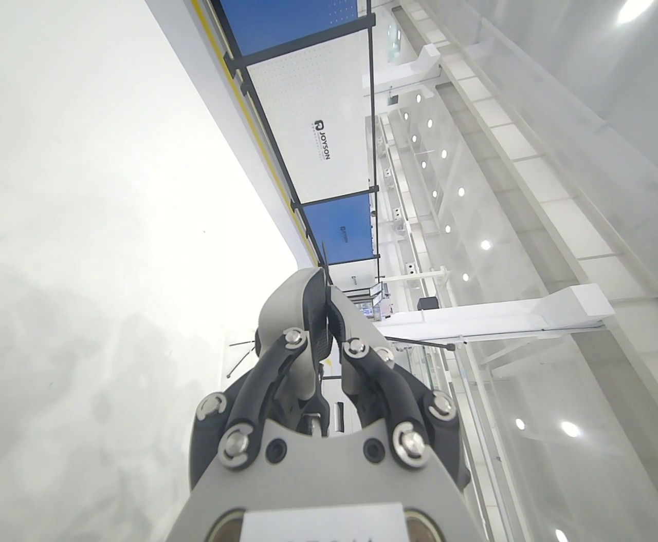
**i need the depth for pixel column 369, row 132
(in metres)**
2.34 m

**dist pixel column 106, row 496 to pixel column 354, row 40, in metres?**
2.39 m

**Is pixel column 354, row 40 or pixel column 106, row 496 the nearer one?**
pixel column 106, row 496

**Looking at this photo, would you say pixel column 486, row 108 is nearer to the camera than pixel column 560, row 406?**
no

**Depth reading at pixel column 230, row 74, in metres?**
1.66 m

